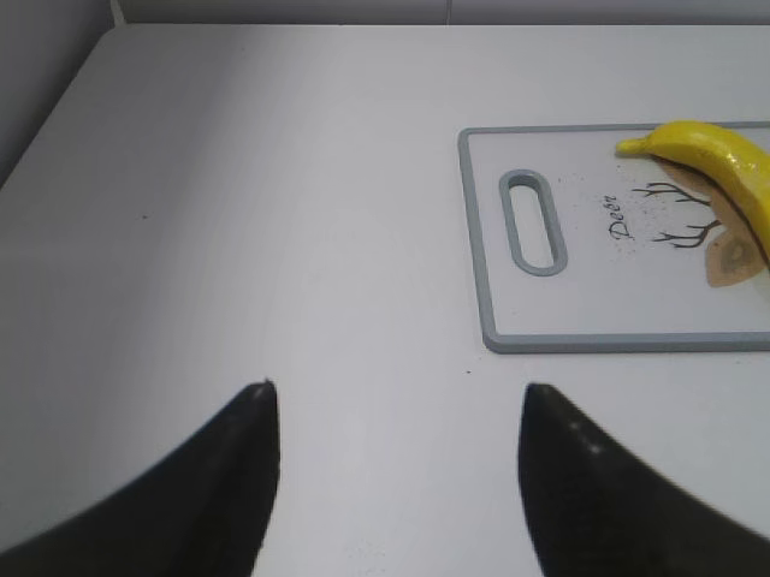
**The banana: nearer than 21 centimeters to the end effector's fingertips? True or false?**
False.

